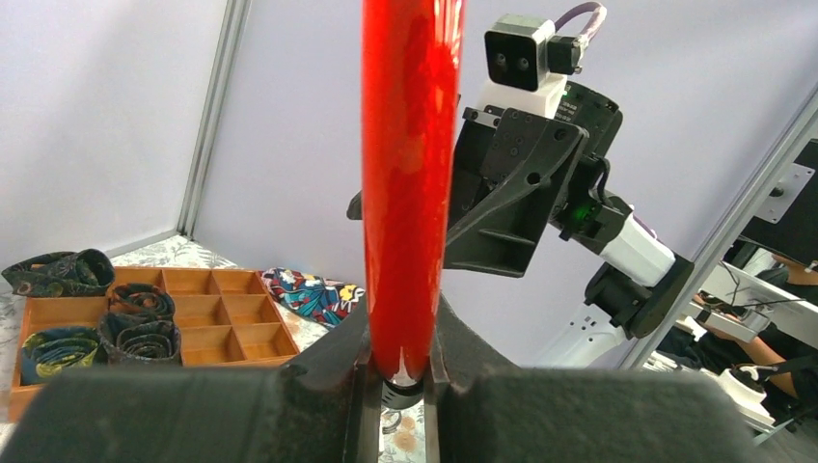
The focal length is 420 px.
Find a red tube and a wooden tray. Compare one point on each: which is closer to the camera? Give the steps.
Red tube: at (413, 28), depth ≈ 5.0 cm
Wooden tray: at (231, 325), depth ≈ 67.3 cm
Compare the depths: 5.0 < 67.3
Answer: red tube
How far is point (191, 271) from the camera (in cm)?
76.3
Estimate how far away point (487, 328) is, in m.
0.91
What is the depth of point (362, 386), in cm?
6.9
